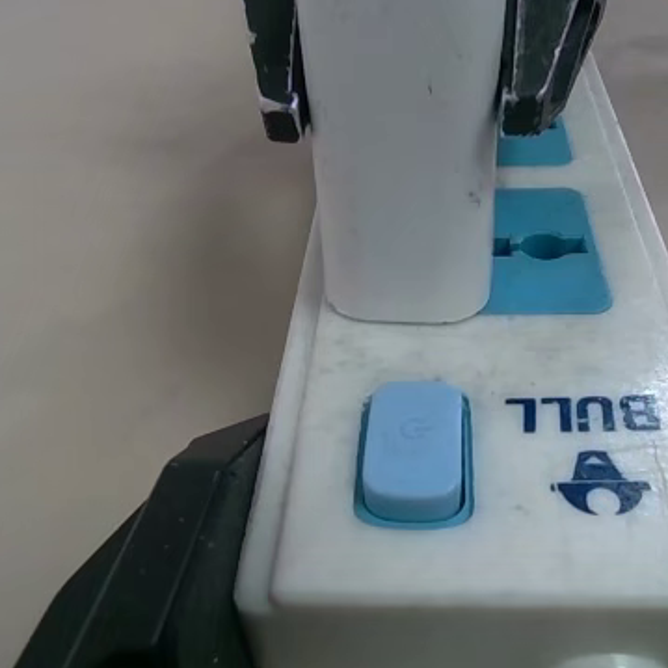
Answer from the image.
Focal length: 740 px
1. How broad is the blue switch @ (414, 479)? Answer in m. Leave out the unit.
0.012
